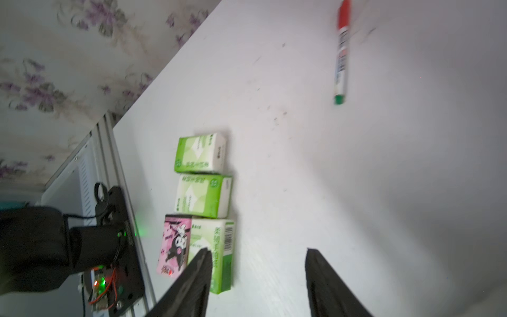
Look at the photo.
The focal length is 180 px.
After a 24 cm push forward along its pointing axis, is the end effector still shy of the green packet at <203, 194>? Format: JSON
Answer: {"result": false}
Which way to the green packet at <203, 194> from the tool tip, left or right? Format: JSON
Answer: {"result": "left"}
